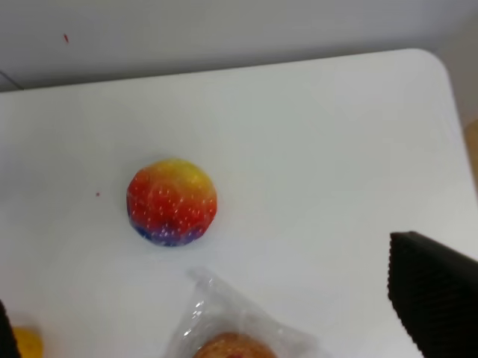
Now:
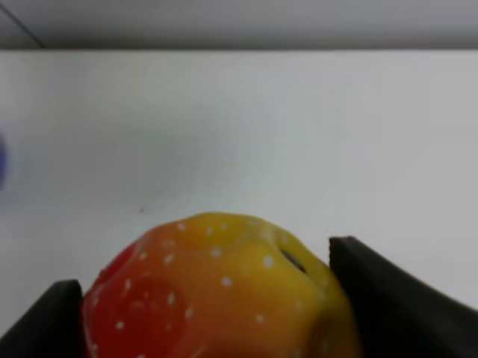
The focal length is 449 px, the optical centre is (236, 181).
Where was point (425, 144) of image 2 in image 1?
[310, 116]
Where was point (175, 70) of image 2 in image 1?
[124, 79]
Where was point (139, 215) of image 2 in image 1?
[106, 187]
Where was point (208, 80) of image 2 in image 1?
[149, 85]
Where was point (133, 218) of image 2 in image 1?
[102, 190]
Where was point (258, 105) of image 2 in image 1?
[187, 99]
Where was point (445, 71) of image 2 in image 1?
[320, 62]
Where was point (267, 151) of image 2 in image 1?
[197, 132]
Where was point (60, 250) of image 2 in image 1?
[50, 219]
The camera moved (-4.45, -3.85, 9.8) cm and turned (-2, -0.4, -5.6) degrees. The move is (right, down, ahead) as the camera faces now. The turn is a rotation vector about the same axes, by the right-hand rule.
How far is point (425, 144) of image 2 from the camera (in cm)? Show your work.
Match in image 1: (310, 116)
Lens distortion: small
With the camera's turn undone = (310, 116) rotated by (2, 0.4, 5.6) degrees = (320, 108)
Disparity in x = 320 - 425 = -105 px
Pixels from centre = 320 - 236 = 84 px
Depth = (focal length * move right - pixels from centre * move ahead) / disparity = (449 * (-4.45) - 84 * 9.8) / (-105) = (-1998.05 - 823.2) / (-105) = -2821.25 / (-105) = 26.9 cm
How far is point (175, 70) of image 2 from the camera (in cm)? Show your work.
Match in image 1: (124, 79)
Lens distortion: small
With the camera's turn undone = (124, 79) rotated by (2, 0.4, 5.6) degrees = (138, 52)
Disparity in x = 138 - 175 = -37 px
Pixels from centre = 138 - 236 = -98 px
Depth = (focal length * move right - pixels from centre * move ahead) / disparity = (449 * (-4.45) - (-98) * 9.8) / (-37) = (-1998.05 - (-960.4)) / (-37) = -1037.65 / (-37) = 28.0 cm
